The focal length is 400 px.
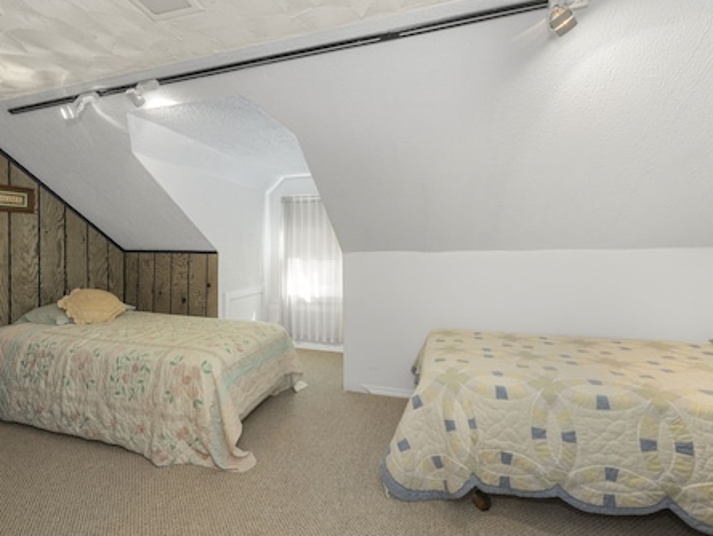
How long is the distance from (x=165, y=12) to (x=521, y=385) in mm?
2323

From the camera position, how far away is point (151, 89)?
7.22 feet

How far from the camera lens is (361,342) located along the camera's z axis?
3512mm

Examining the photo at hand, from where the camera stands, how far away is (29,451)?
91.9 inches

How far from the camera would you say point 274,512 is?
1914mm

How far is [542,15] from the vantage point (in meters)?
1.74

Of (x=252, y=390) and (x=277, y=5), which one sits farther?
(x=252, y=390)

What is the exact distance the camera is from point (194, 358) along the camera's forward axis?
93.4 inches

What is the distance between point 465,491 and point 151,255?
12.2 feet

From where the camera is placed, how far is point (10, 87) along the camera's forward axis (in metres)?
2.27

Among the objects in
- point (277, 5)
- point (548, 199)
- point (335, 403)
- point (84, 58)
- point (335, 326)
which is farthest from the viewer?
point (335, 326)

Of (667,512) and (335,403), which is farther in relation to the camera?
(335,403)

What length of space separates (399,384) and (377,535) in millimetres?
1687

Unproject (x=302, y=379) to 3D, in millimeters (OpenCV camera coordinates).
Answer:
(-541, 1055, 3771)

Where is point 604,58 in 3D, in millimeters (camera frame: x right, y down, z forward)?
(1131, -968, 1909)

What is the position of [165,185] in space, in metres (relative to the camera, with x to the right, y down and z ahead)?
(-1.65, -0.71, 3.25)

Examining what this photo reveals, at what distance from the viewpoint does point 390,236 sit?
10.7 feet

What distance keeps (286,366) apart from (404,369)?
1.00 m

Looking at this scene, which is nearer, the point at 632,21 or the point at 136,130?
the point at 632,21

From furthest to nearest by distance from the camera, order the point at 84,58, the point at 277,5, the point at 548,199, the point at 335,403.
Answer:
the point at 335,403 → the point at 548,199 → the point at 84,58 → the point at 277,5

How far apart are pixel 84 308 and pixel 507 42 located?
3.48 metres

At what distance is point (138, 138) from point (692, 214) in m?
3.88

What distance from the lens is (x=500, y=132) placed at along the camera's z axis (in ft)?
7.60
